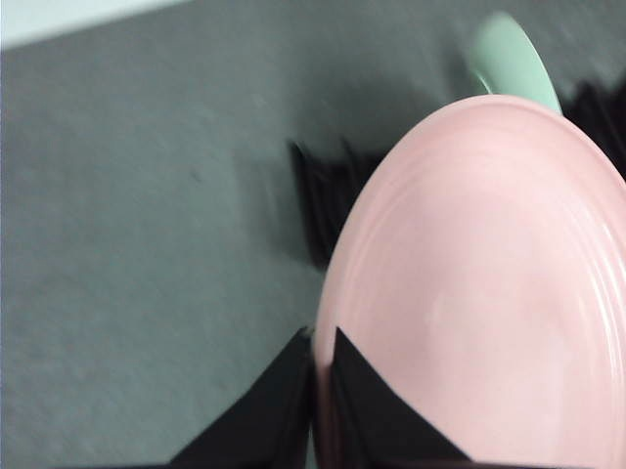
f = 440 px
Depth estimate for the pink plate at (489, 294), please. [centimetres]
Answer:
Depth: 15.3cm.
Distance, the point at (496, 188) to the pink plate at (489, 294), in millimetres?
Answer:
Around 39mm.
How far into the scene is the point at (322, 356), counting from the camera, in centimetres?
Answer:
Close to 10.3cm.
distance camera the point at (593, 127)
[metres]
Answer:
About 0.480m from the camera.
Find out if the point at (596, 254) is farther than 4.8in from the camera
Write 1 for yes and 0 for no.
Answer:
1
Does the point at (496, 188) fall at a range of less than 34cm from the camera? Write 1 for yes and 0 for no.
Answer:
1
